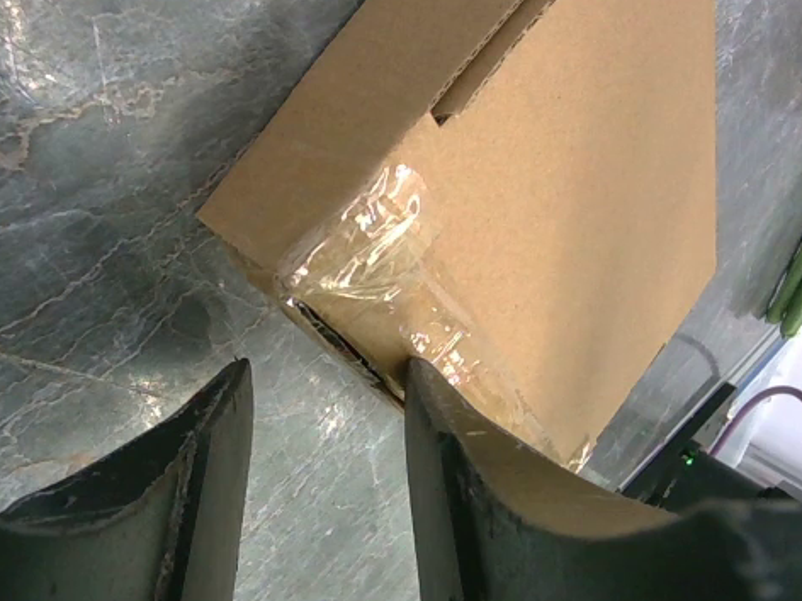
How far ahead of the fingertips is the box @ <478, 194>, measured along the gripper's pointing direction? Something like 1.9cm.
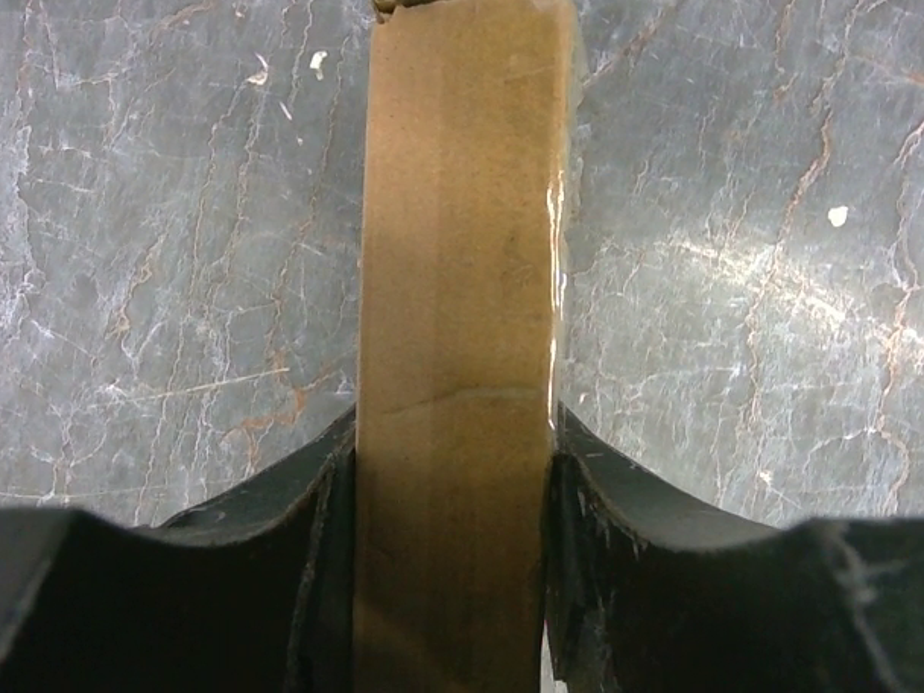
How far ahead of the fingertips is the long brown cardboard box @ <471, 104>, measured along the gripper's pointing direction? Something like 0.8cm.
